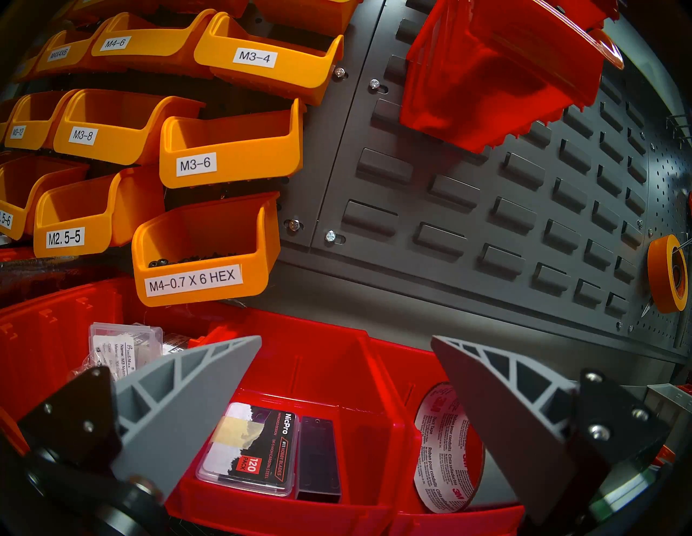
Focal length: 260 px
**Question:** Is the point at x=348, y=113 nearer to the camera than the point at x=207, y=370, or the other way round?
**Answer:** the point at x=207, y=370

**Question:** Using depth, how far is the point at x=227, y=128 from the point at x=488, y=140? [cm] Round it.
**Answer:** approx. 21 centimetres

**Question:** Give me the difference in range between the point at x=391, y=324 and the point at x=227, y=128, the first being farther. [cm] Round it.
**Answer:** approx. 16 centimetres

